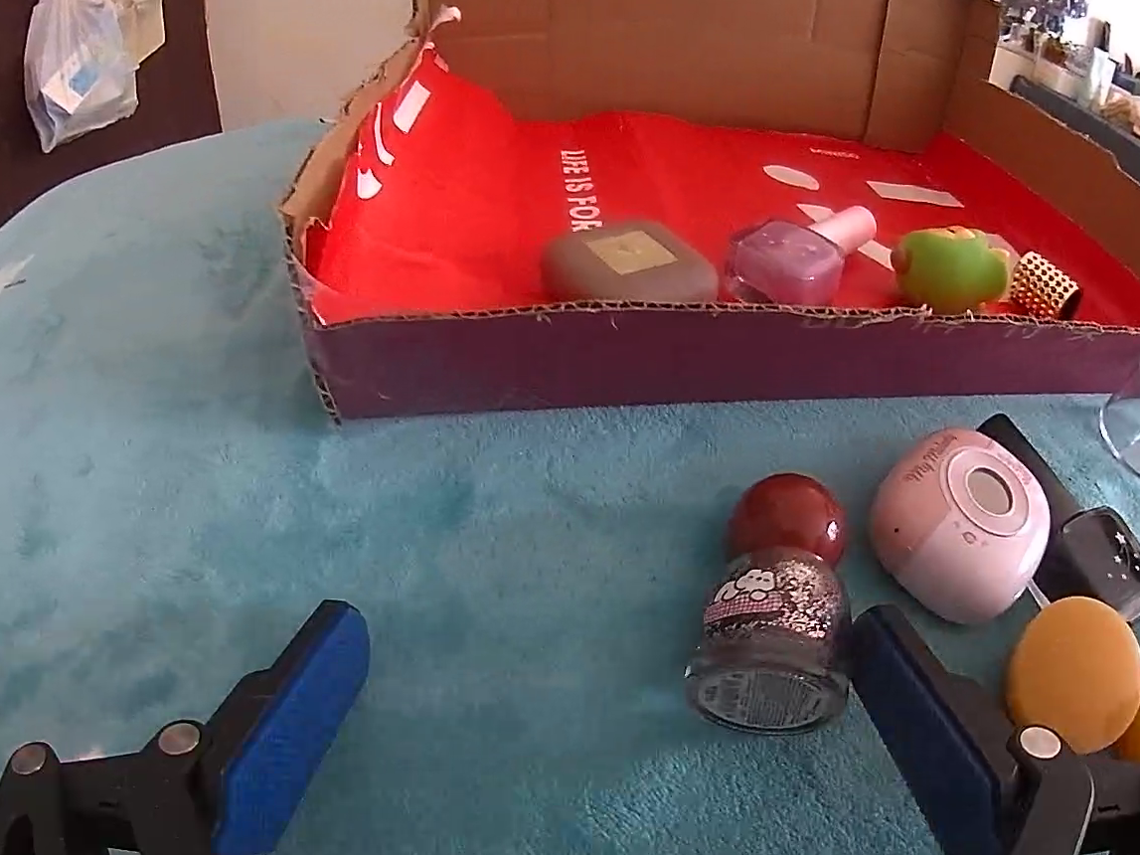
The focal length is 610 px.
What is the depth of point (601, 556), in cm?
13.7
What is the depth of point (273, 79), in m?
1.029
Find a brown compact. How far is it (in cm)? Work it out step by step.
Location: (627, 258)
Edges: (542, 260), (709, 260)
Size in pixels = 709 − 542 = 167 px
Real size ≈ 5.4 cm
Distance from the camera = focal length × real size ÷ size in pixels = 610 × 5.4 ÷ 167 = 19.7 cm
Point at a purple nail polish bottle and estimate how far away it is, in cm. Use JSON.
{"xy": [782, 262], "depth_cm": 19.1}
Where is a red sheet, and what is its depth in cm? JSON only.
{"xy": [456, 195], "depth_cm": 22.7}
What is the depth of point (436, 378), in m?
0.149
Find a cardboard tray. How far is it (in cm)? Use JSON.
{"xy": [588, 11], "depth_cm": 29.4}
